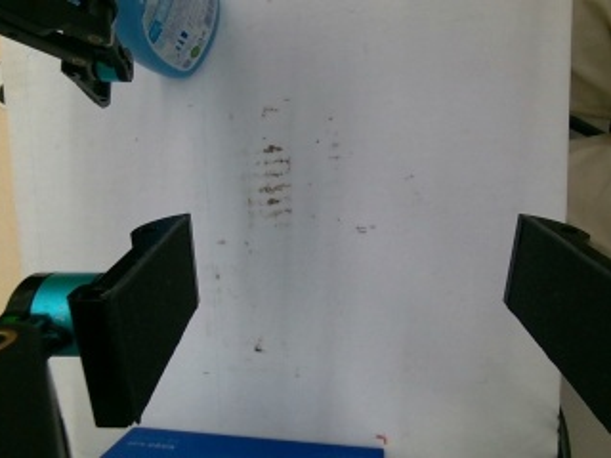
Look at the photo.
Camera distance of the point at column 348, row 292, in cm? Maybe 36.1 cm.
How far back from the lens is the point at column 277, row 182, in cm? Close to 36.3 cm.
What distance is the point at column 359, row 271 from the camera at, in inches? It's 14.1 in away.
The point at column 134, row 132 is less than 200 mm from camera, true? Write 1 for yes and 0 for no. 0
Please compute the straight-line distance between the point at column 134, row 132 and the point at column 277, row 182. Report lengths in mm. 143 mm
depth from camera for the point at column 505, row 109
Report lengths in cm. The depth is 32.5 cm.
